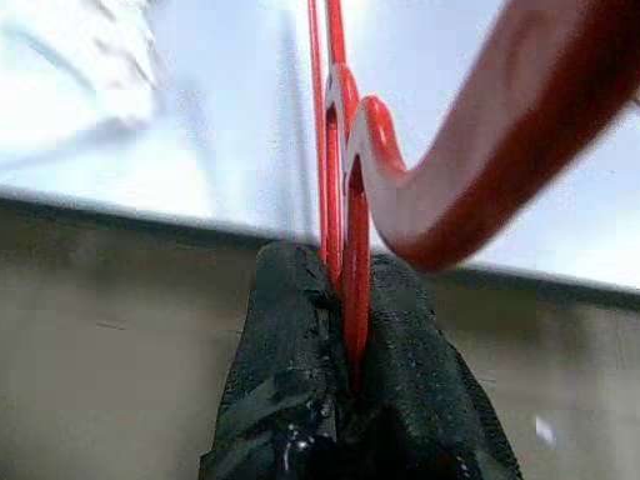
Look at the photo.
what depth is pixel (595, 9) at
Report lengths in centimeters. 4.3 cm
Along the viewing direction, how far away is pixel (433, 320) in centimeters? 7.2 cm
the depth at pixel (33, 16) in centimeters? 21.0 cm
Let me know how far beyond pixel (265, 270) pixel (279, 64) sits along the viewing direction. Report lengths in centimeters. 16.5 cm
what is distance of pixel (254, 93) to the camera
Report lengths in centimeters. 23.0 cm
